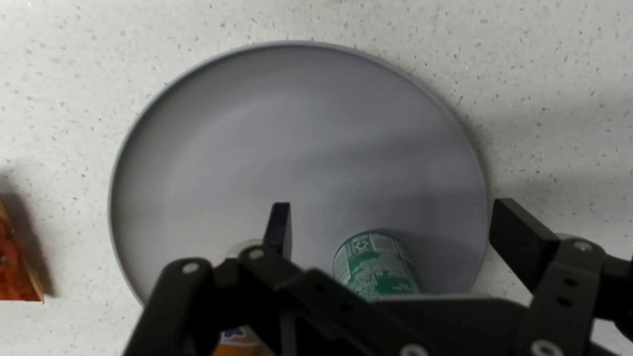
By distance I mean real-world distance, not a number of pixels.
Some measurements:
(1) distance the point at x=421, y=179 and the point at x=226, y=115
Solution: about 14.1cm
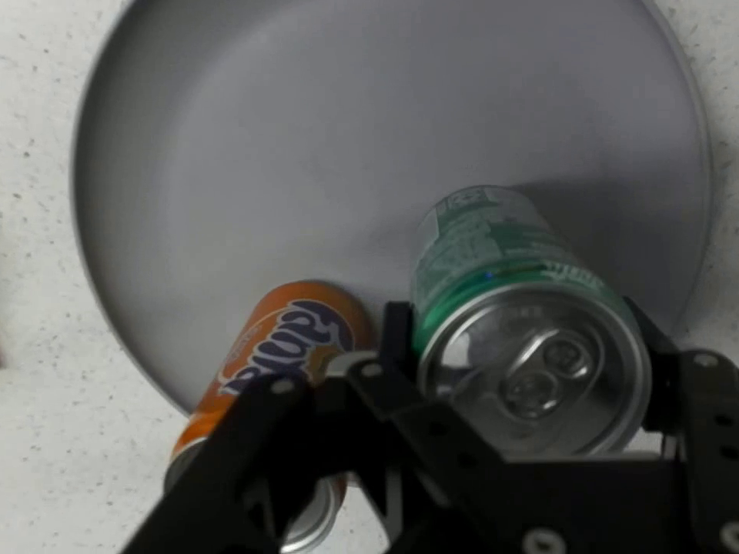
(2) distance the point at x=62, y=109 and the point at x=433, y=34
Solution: about 15.4cm
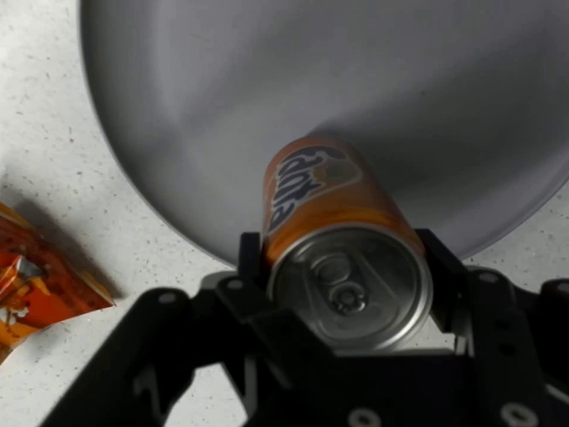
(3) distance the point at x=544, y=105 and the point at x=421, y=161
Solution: about 6.6cm
